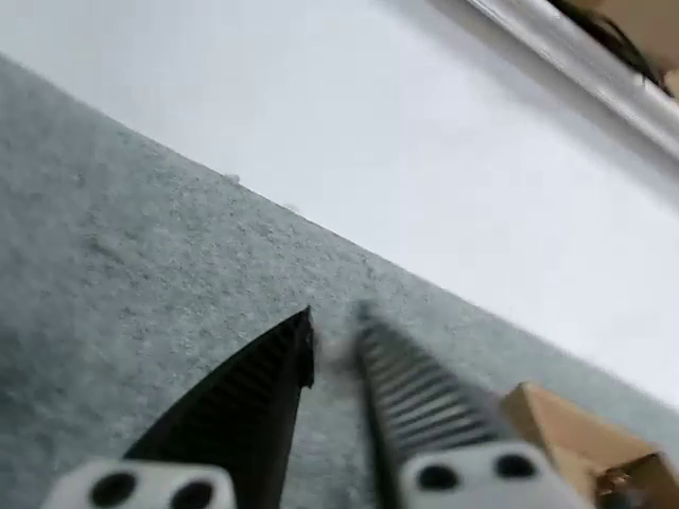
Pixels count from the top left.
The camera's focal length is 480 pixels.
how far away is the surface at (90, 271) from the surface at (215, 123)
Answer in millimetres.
Approximately 198 mm
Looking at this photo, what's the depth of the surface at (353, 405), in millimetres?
Approximately 304 mm
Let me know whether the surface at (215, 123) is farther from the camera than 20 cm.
Yes
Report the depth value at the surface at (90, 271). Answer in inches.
Approximately 10.8 in
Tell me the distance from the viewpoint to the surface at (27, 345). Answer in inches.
Approximately 8.7 in
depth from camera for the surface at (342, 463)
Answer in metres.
Approximately 0.264 m
